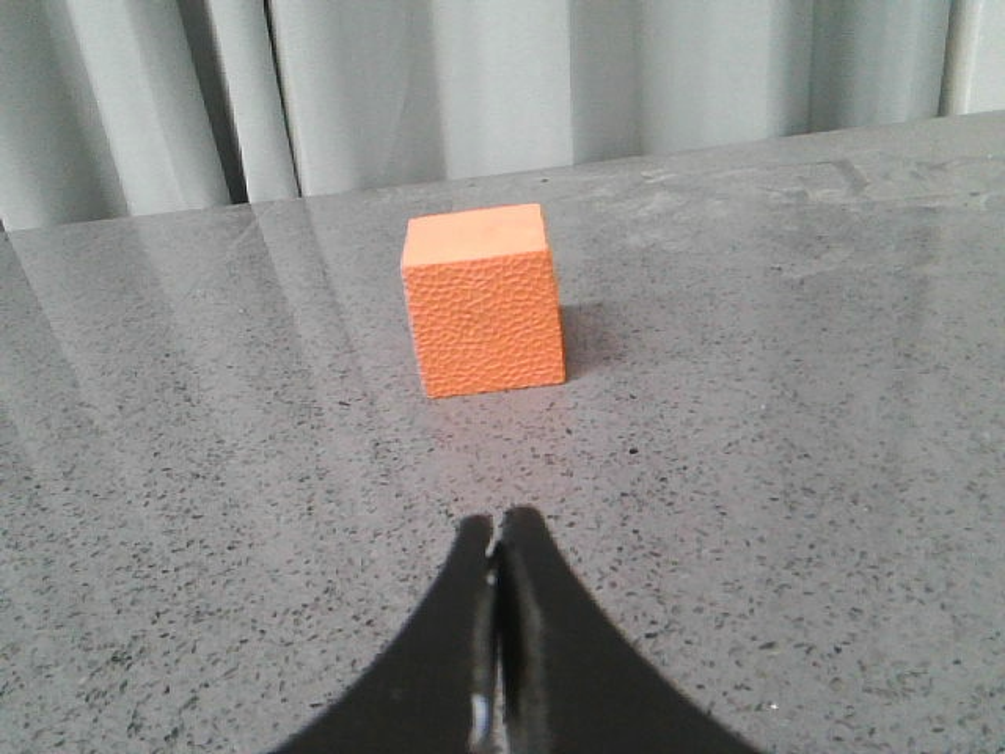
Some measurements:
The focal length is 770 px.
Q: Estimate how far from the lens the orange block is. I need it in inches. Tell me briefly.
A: Close to 11.5 inches.
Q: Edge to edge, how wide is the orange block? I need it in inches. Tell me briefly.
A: It's about 2.3 inches across.
